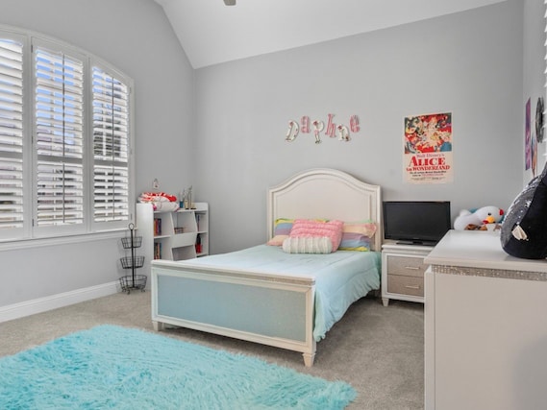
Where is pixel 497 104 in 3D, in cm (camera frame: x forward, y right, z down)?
(373, 212, -96)

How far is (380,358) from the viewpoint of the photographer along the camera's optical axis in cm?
252

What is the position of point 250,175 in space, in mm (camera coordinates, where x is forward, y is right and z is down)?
(5044, -304, -389)

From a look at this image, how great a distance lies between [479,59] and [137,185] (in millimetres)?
3834

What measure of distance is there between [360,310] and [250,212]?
2011 mm

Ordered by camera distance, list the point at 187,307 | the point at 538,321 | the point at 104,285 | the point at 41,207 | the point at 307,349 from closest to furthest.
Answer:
the point at 538,321 → the point at 307,349 → the point at 187,307 → the point at 41,207 → the point at 104,285

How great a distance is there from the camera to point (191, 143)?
5.38 metres

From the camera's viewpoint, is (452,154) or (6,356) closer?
(6,356)

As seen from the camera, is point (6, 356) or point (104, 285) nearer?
point (6, 356)

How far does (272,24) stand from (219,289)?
3310 millimetres

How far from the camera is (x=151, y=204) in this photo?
4318 mm

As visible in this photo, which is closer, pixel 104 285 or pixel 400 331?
pixel 400 331

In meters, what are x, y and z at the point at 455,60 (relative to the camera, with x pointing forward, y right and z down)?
(3.89, 1.80, -1.44)

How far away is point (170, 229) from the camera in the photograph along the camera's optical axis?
4.60 meters

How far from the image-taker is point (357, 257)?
3.54 m

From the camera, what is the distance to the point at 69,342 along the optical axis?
8.79ft

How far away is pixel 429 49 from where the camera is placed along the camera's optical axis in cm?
400

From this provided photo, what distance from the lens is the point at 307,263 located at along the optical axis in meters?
3.18

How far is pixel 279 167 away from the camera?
4.85 m

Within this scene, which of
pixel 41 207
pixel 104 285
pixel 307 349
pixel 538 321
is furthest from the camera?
pixel 104 285

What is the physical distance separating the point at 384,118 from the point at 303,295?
8.36ft

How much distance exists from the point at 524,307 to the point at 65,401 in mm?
2072

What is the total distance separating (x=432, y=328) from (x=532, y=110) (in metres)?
2.35
